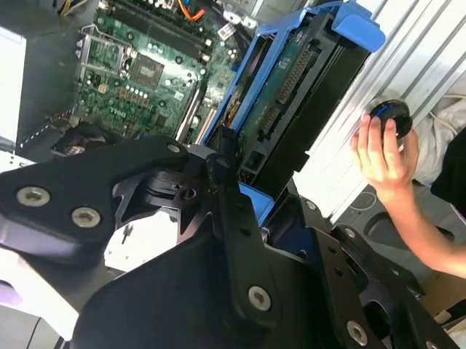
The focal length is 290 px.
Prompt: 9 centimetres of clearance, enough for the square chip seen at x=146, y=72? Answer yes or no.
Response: Yes.

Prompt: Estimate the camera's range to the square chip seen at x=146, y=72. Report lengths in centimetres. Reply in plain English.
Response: In camera coordinates, the square chip seen at x=146, y=72 has a depth of 43.5 centimetres.

